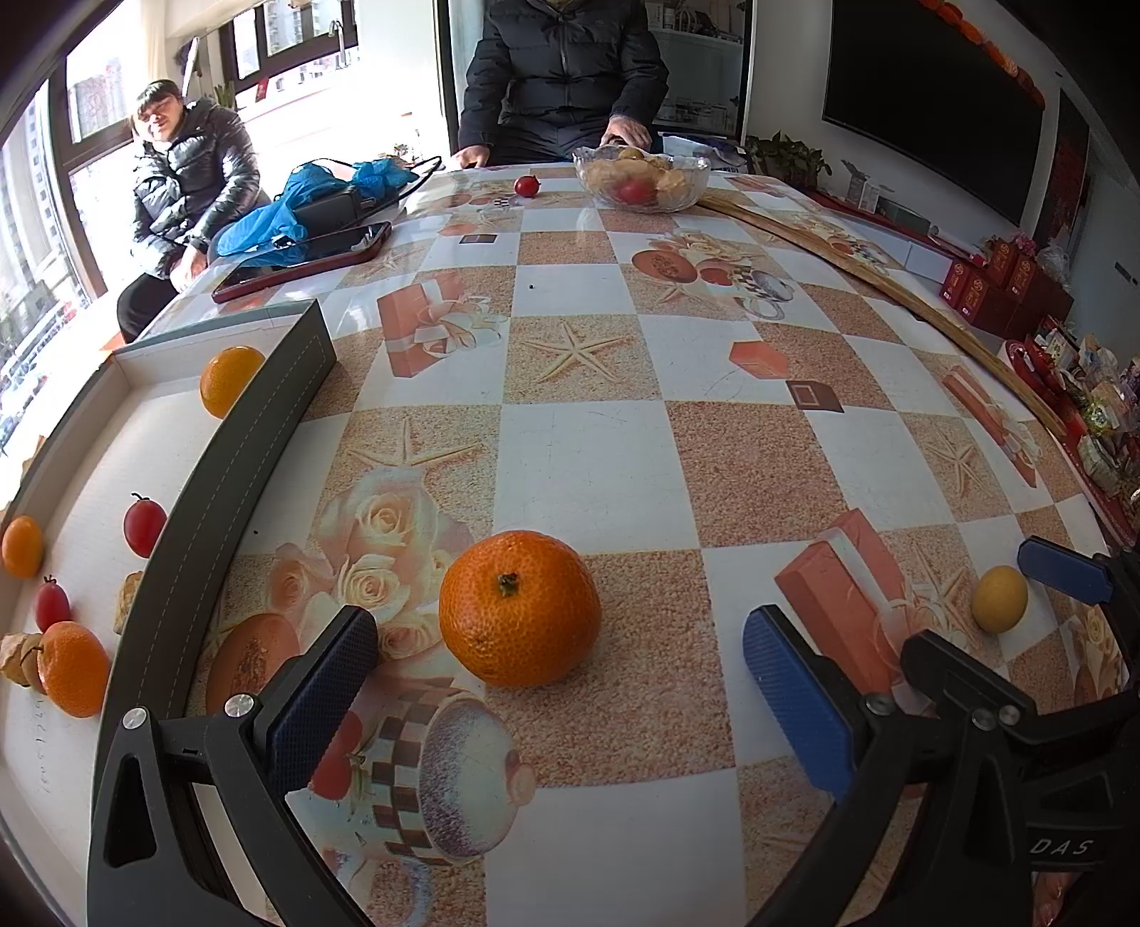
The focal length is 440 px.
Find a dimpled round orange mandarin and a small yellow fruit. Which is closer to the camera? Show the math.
Dimpled round orange mandarin: at (520, 610), depth ~ 8.8 cm
Small yellow fruit: at (227, 374), depth ~ 14.6 cm
Depths: 8.8 < 14.6
Answer: dimpled round orange mandarin
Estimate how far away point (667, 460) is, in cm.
14.9
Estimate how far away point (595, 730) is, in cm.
9.6
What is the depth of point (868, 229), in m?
1.448
